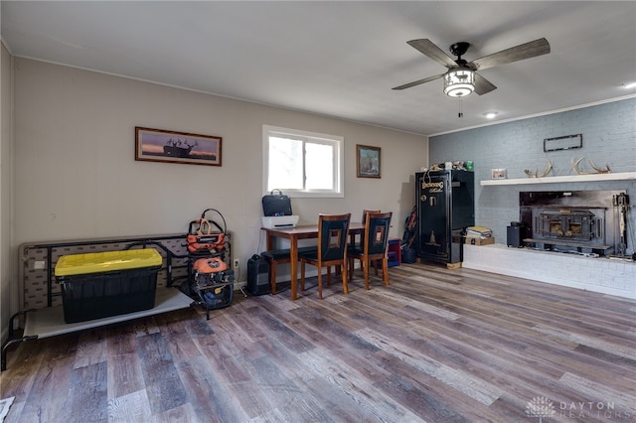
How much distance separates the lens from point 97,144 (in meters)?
3.18

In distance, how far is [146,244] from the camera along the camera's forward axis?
3297 mm

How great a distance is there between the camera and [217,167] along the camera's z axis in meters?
3.90

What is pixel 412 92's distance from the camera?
386cm

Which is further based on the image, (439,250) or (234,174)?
(439,250)

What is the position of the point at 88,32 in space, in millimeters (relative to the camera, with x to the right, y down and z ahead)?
(-1797, -1407, 2445)

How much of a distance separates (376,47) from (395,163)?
3.38 m

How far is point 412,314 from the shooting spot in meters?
3.15

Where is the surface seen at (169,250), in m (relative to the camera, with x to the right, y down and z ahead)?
(-1.64, 0.43, 3.44)

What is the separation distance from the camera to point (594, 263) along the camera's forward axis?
3.95 meters

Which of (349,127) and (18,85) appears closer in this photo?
(18,85)

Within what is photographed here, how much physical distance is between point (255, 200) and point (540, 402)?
345 cm

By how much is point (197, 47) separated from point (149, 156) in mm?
1383

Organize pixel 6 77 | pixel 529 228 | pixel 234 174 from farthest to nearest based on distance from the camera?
pixel 529 228 → pixel 234 174 → pixel 6 77

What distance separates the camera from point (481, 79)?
2.76 meters

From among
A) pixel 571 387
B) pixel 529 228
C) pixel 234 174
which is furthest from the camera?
pixel 529 228

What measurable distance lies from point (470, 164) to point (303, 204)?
321 centimetres

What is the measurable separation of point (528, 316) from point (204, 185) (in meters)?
3.80

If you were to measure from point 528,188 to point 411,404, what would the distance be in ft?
14.8

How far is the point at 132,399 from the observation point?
1827 mm

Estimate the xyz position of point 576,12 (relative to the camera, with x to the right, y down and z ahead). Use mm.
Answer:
(1828, -1407, 2201)

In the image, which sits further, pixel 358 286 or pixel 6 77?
pixel 358 286

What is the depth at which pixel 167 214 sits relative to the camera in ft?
11.7
